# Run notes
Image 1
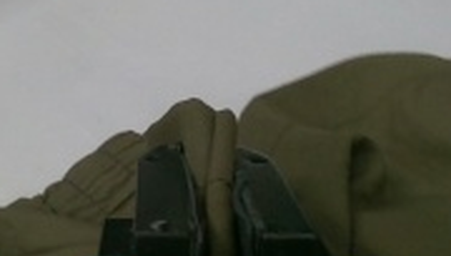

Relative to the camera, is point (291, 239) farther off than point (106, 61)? no
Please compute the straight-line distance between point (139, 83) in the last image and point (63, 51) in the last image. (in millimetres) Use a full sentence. Measured point to point, point (139, 83) in the last image and point (63, 51) in the last image are 54 mm apart.
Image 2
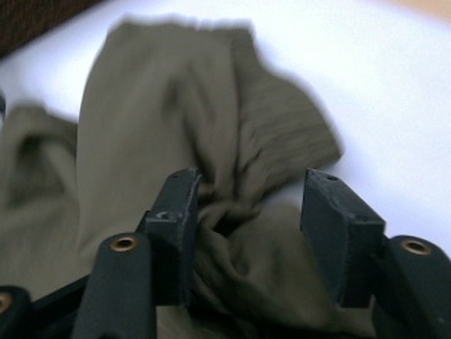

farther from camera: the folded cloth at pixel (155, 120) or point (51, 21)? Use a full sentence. Of the folded cloth at pixel (155, 120) and point (51, 21), the more distant from the viewpoint is point (51, 21).
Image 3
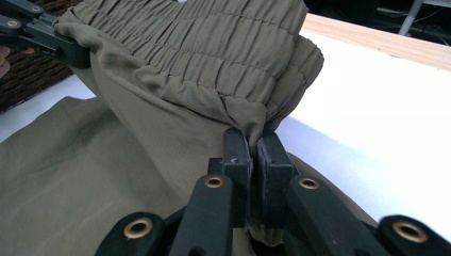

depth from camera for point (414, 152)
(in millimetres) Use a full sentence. Along the camera's viewing axis, point (414, 152) is 202 mm out.
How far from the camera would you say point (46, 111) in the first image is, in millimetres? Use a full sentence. The z-distance from the camera to point (46, 111) in the first image is 271 mm.
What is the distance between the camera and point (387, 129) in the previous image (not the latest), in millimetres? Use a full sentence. The z-distance from the camera to point (387, 129) in the previous image (not the latest) is 237 mm.
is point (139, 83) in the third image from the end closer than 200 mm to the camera no
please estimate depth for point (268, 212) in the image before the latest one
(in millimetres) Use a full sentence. Along the camera's viewing axis, point (268, 212) in the image before the latest one is 201 mm out.
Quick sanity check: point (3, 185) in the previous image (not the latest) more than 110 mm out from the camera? yes
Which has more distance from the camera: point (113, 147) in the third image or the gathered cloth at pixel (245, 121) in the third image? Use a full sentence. Of the gathered cloth at pixel (245, 121) in the third image and point (113, 147) in the third image, the more remote from the camera is point (113, 147) in the third image.
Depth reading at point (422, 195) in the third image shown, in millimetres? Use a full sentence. The z-distance from the camera to point (422, 195) in the third image shown is 177 mm.
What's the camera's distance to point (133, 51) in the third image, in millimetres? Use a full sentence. The range from the camera to point (133, 51) in the third image is 160 mm.
